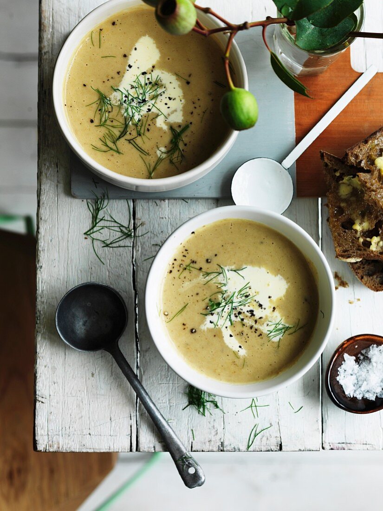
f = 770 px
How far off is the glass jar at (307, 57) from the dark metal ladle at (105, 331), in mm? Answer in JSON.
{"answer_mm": 293}
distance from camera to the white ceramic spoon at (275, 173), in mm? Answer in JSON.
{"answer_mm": 679}
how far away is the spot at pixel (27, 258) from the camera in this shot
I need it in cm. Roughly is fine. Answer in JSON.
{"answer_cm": 89}
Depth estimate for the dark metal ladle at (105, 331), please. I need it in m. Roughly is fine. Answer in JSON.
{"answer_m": 0.67}
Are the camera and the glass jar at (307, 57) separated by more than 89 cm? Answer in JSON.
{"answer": false}
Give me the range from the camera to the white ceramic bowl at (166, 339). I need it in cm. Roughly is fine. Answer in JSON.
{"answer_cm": 63}
